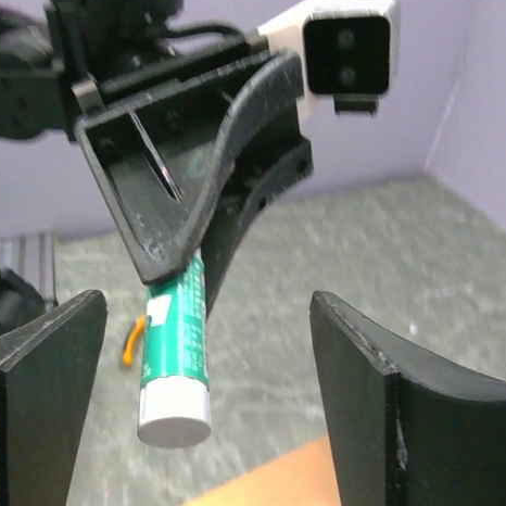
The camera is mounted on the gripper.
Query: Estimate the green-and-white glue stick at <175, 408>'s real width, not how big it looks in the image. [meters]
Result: Around 0.018 meters, I'd say.
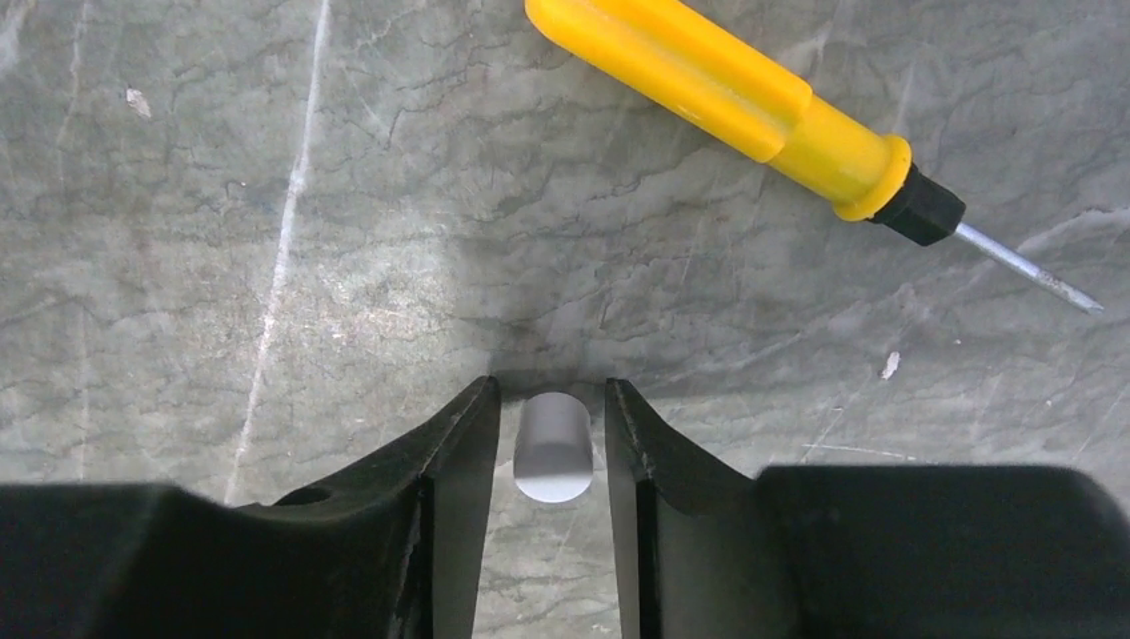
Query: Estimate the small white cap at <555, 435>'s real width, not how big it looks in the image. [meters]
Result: Around 0.017 meters, I'd say.
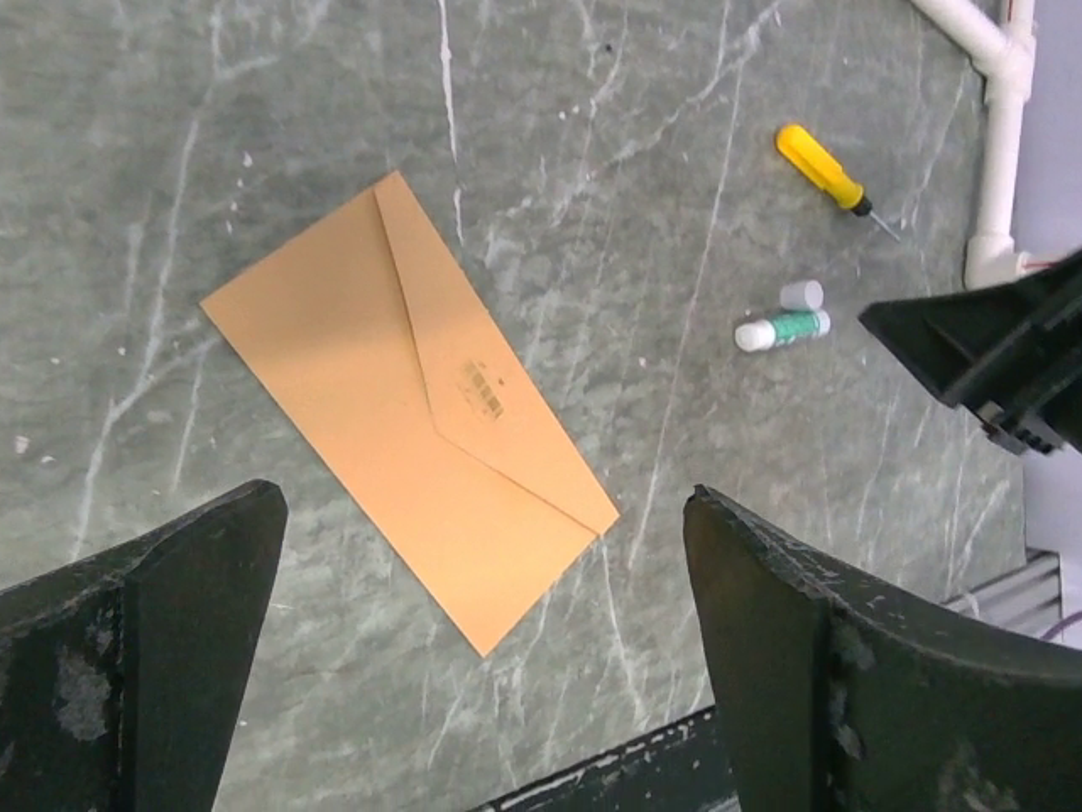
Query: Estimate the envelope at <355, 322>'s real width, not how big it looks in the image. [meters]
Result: Around 0.109 meters, I'd say.
